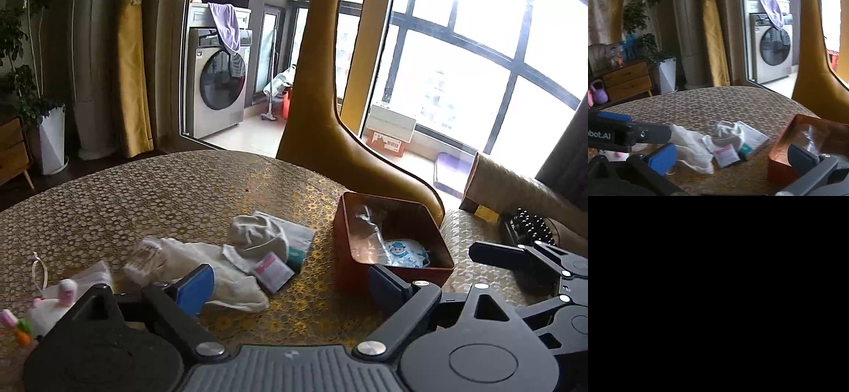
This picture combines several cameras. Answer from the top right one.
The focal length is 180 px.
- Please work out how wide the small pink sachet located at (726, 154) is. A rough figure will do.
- 5cm.
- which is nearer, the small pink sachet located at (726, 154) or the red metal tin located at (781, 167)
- The red metal tin.
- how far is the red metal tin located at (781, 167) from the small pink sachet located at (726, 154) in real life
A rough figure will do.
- 14cm.
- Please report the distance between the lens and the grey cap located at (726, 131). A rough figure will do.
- 44cm.
